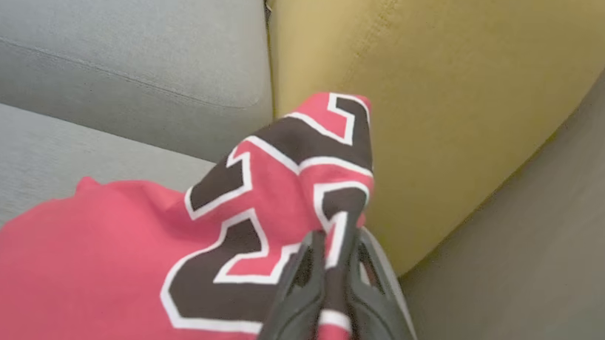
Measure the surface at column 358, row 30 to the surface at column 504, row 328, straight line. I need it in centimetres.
39.8
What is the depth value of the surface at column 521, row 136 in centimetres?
42.3
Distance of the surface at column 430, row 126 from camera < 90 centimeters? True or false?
True
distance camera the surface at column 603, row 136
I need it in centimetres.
39.0
